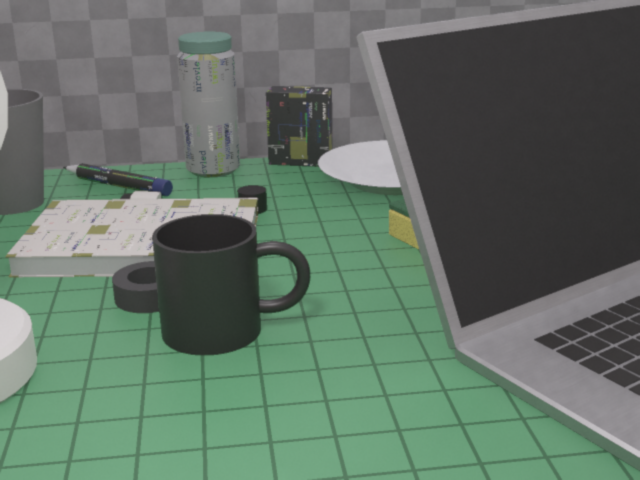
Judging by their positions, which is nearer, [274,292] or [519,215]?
[519,215]

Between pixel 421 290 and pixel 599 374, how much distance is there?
176mm

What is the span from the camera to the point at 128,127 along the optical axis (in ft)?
4.246

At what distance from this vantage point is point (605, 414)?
0.506m

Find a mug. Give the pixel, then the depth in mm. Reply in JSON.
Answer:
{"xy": [216, 282], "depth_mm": 580}

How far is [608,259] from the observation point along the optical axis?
0.668 meters

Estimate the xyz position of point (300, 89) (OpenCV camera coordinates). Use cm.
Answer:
(-2.2, -16.7, 96.6)

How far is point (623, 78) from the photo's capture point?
711mm

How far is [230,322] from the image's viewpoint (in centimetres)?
59.5

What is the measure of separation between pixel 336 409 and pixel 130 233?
0.302 m

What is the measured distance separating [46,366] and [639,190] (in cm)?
47.0

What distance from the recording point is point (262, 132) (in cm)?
132.5

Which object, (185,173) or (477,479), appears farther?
(185,173)

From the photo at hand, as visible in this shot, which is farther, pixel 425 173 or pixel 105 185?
pixel 105 185

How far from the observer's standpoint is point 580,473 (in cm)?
47.6

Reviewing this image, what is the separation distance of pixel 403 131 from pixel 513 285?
135 millimetres

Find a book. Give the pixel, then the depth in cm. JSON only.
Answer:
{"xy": [106, 233], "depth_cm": 75.8}

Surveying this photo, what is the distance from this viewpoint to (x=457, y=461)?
1.599ft

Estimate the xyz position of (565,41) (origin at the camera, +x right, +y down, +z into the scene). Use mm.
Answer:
(192, -155, 684)
